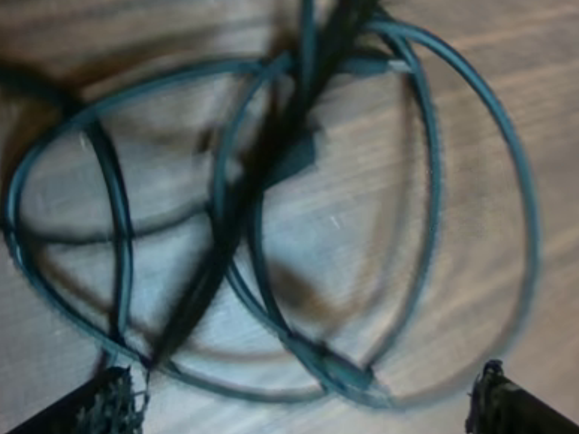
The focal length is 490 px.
**Distance from the spot at column 379, row 291 to the spot at column 163, row 184?
A: 24 in B: 4 in C: 13 in D: 7 in**
B

**does the spot at column 473, row 322 sit closer to the lens than the spot at column 407, row 62 does
A: No B: Yes**
A

**Camera-to-spot at column 407, row 77 range?
A: 6 in B: 9 in**
A

**Does the spot at column 163, row 184 sit beyond the 8 in mark from the camera?
A: Yes B: No**
B

**The spot at column 463, row 104 is how far from the camera?
A: 6 in B: 13 in**
A

**What's the depth of the spot at column 403, row 228 in this frame?
A: 7 in B: 4 in C: 12 in**
A

**For this image, determine the depth of the spot at column 379, row 291.
A: 7 in B: 4 in**
A

